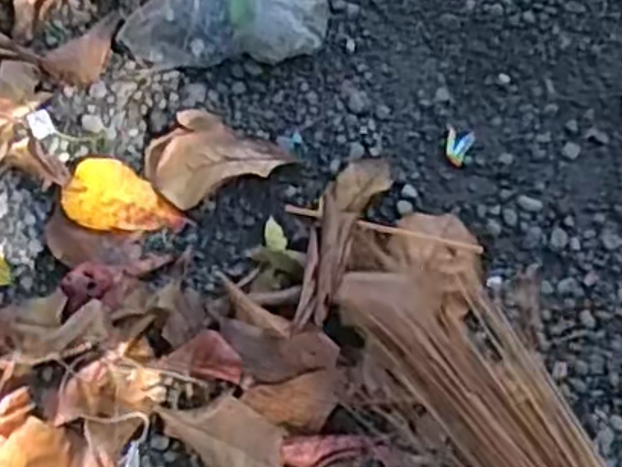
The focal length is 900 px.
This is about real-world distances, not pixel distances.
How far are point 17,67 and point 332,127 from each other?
459mm

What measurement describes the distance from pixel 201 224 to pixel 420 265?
29.8cm

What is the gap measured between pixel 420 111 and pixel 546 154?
0.18m

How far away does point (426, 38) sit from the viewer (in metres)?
1.35

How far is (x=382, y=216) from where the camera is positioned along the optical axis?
1.22 metres

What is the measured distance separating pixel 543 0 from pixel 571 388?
0.59 meters

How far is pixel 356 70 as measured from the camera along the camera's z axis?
132.6cm

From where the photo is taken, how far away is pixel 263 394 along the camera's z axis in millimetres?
1104

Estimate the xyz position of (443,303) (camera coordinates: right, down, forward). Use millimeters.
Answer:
(160, 84, 1105)

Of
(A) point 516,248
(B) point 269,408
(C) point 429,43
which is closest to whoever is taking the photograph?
(B) point 269,408

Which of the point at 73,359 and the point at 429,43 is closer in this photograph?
the point at 73,359

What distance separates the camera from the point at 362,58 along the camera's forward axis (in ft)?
4.38

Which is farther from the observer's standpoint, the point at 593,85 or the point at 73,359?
the point at 593,85

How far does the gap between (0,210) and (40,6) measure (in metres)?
0.34

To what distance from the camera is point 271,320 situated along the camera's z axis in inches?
43.13

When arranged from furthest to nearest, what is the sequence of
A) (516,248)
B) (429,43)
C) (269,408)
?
(429,43), (516,248), (269,408)

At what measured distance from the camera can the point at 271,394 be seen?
110.4 cm

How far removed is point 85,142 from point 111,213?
0.14 meters

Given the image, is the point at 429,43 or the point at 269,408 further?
the point at 429,43

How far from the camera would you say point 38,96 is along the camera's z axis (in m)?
1.28

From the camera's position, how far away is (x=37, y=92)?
128.2 centimetres

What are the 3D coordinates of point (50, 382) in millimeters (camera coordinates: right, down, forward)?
(-324, 185, 1124)

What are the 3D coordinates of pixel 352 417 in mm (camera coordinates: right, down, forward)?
(49, 221, 1104)
